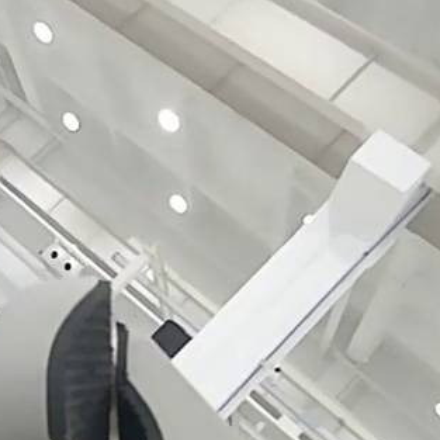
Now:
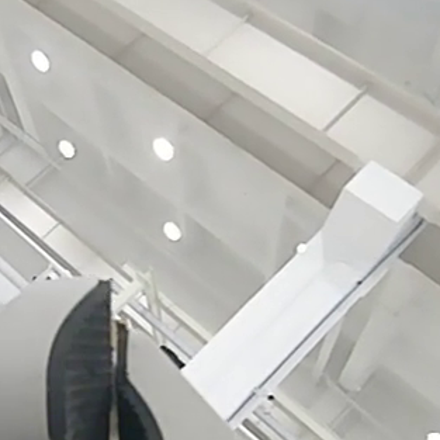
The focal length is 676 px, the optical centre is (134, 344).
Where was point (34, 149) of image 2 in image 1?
[38, 122]
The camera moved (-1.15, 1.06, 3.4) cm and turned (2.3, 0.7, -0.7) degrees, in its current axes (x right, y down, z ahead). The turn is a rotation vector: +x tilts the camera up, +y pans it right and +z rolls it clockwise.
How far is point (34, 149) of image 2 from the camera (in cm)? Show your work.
Same point in image 1: (38, 122)
Lens distortion: small
With the camera's turn undone = (38, 122) rotated by (-2.3, -0.7, 0.7) degrees = (33, 150)
Disparity in x = 33 − 34 = -1 px, too small to triangulate
Estimated depth ≈ 949.9 cm
